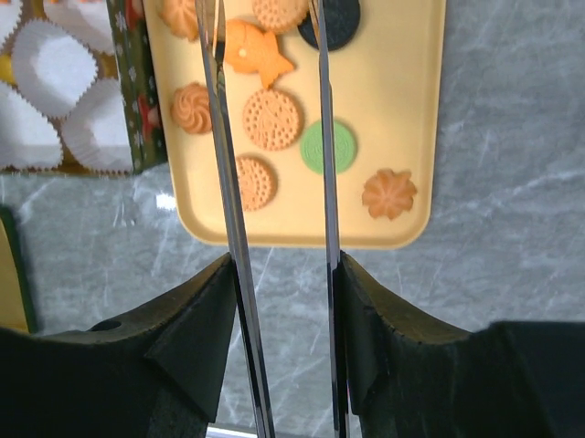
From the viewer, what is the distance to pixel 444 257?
315mm

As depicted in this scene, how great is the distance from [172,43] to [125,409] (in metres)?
0.296

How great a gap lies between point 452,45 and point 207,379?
0.271m

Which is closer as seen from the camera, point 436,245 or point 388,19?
point 388,19

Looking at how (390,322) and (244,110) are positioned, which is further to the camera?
(244,110)

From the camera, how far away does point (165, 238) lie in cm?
35.6

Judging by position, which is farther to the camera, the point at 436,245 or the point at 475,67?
the point at 436,245

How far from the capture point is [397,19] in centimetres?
25.8

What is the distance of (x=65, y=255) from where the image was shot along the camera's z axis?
15.11 inches

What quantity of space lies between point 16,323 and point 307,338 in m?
0.356

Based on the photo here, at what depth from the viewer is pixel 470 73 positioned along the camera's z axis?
0.264 m

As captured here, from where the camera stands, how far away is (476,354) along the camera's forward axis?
0.038 m

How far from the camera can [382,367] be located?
6.7 cm

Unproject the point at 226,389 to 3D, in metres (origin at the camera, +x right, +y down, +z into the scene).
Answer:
(-0.085, 0.199, 0.411)

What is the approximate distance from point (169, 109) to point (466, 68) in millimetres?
236

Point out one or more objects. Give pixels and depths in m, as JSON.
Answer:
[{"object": "cookies", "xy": [271, 119], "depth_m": 0.286}, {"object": "tray", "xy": [402, 109], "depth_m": 0.277}]

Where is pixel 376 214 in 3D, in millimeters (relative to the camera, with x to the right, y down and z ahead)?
(65, -2, 305)

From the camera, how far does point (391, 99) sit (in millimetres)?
276
